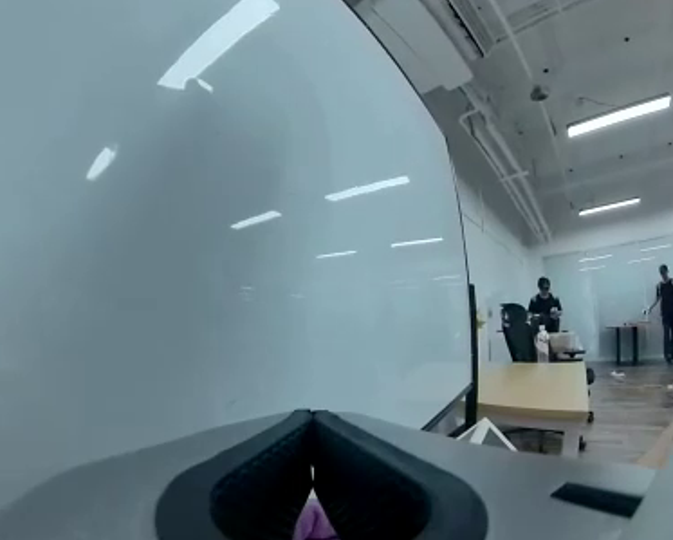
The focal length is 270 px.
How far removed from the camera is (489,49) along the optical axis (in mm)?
1599

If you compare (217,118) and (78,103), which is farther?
(217,118)

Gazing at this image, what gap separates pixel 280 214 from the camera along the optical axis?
242mm

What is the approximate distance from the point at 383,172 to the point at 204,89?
0.312 metres

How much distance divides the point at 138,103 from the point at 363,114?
14.00 inches

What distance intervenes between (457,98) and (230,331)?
312.3cm

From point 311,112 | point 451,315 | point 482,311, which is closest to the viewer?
point 311,112

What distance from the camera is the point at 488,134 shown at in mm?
2435

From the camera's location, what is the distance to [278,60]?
0.869 feet

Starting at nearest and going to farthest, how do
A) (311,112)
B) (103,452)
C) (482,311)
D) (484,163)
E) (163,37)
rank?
(103,452) → (163,37) → (311,112) → (482,311) → (484,163)

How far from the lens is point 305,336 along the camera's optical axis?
0.249 metres

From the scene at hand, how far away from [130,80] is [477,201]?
3.695m

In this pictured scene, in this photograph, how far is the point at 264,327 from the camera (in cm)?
21.3

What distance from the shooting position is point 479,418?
823 mm

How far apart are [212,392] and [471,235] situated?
314.2cm

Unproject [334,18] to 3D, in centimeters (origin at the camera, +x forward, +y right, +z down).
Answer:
(40.4, 0.9, -46.6)

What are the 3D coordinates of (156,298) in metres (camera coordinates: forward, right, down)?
(0.147, -0.111, 0.018)

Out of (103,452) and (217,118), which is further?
(217,118)

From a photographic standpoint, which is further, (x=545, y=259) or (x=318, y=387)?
(x=545, y=259)

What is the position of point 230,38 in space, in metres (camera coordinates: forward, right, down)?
(0.210, -0.099, -0.232)

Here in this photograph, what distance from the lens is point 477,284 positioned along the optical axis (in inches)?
110.04

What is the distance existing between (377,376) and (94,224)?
1.119ft

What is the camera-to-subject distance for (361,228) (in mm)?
355
